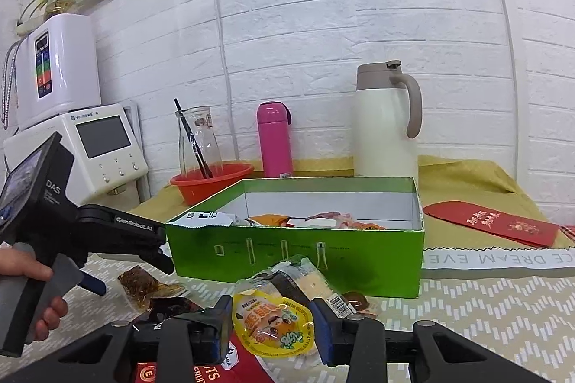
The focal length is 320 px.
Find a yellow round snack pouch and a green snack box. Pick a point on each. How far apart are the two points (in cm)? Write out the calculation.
Yellow round snack pouch: at (272, 326), depth ≈ 12.8 cm
Green snack box: at (366, 262), depth ≈ 28.7 cm
Gap across the image ≈ 8.6 cm
Depth gap = 28.7 - 12.8 = 15.9 cm
Total distance = sqrt(gap across the image^2 + depth gap^2) = sqrt(8.6^2 + 15.9^2) = 18.1 cm
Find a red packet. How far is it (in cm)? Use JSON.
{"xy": [525, 230], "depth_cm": 36.5}
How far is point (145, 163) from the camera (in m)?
0.86
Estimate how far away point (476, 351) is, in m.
0.07
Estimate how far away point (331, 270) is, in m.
0.30
